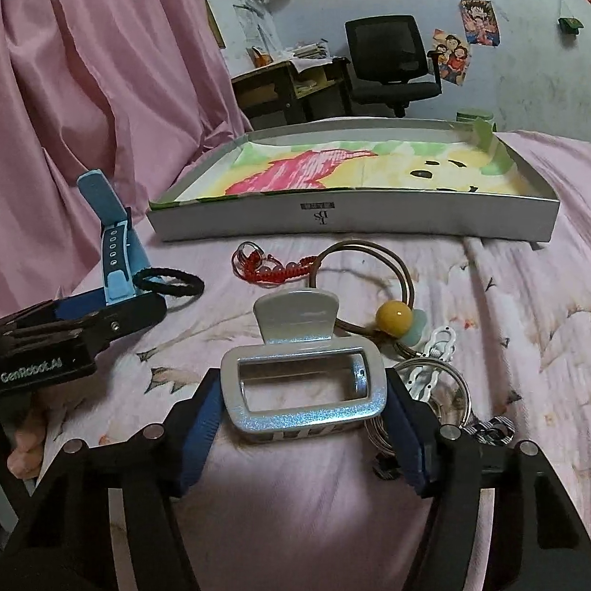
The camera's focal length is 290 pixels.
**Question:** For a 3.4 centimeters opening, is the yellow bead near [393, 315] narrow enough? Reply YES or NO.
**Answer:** YES

